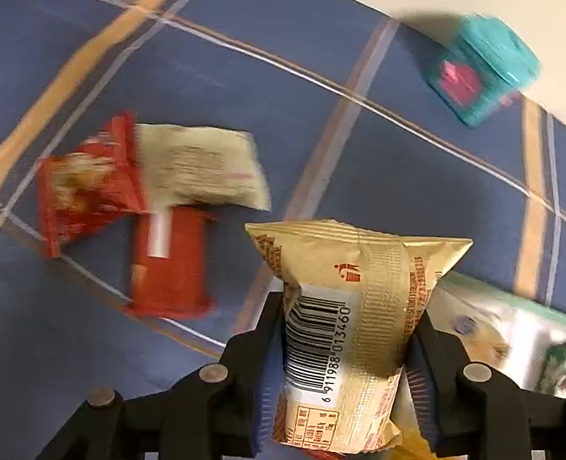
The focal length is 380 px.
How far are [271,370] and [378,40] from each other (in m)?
0.35

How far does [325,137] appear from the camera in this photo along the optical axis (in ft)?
0.92

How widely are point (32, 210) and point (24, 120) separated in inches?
3.16

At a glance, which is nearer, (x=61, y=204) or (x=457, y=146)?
(x=61, y=204)

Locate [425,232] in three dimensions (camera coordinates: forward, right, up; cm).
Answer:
(26.8, 10.7, -0.2)

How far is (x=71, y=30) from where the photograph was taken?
0.27 m

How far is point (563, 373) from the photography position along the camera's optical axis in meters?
0.22

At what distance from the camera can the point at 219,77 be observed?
0.28m

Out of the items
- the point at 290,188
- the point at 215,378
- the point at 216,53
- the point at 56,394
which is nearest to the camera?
the point at 215,378

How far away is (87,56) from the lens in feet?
0.88

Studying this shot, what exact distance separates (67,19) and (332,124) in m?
0.28

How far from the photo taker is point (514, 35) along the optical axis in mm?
268

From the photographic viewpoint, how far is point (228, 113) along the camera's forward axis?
0.27m

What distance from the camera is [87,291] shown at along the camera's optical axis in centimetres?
21.0

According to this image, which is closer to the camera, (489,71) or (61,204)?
(61,204)

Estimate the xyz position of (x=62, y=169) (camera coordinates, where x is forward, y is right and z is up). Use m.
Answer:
(0.191, -0.130, 0.032)

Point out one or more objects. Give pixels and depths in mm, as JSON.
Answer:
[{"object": "teal toy house box", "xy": [483, 74], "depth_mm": 271}, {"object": "blue checked tablecloth", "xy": [35, 62], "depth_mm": 256}, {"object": "cream wrapper", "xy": [201, 166], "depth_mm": 226}, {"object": "tray", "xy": [520, 319], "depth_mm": 250}, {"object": "red bar", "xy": [170, 264], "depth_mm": 205}, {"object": "red snack bag", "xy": [87, 184], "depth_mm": 194}]

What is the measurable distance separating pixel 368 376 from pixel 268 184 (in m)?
0.18
